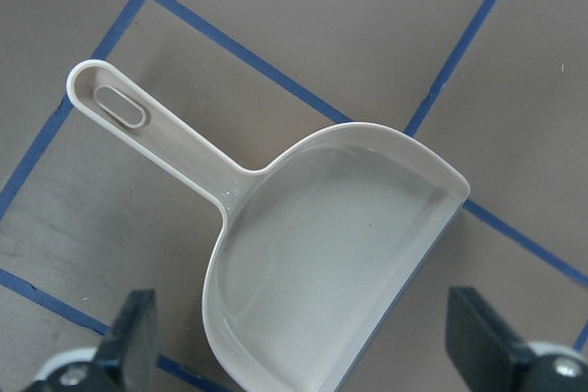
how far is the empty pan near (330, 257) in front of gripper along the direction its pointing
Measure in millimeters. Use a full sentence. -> Along the gripper's pointing direction, the empty pan near (330, 257) lies ahead of the fingertips by 224 millimetres.
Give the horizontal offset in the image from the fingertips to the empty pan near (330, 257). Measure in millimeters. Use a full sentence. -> To line the gripper up with the empty pan near (330, 257), it needs to move 35 millimetres to the right.
